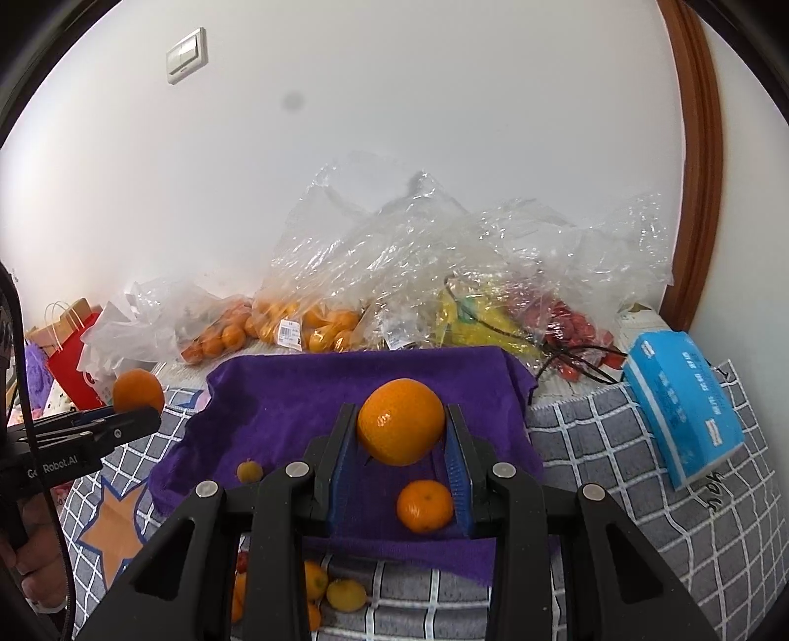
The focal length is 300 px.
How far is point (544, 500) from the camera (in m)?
0.067
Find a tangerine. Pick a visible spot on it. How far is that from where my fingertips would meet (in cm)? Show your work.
Where the fingertips would meet: pixel (403, 419), depth ≈ 12.9 cm
Tangerine: pixel (401, 419), depth ≈ 10.2 cm
Forward = object depth - fingertip depth = 10.2 - 12.9 = -2.7 cm
Right of the fingertips ≈ -0.1 cm
Down from the fingertips ≈ -0.8 cm
Distance = √(forward² + right² + down²) = √((-2.7)² + (-0.1)² + (-0.8)²) = 2.8 cm
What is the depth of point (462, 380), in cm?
31.5
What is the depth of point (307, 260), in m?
0.384
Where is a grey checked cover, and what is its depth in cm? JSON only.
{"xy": [590, 442], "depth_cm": 23.6}
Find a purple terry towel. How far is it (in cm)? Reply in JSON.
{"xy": [267, 408], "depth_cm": 32.8}
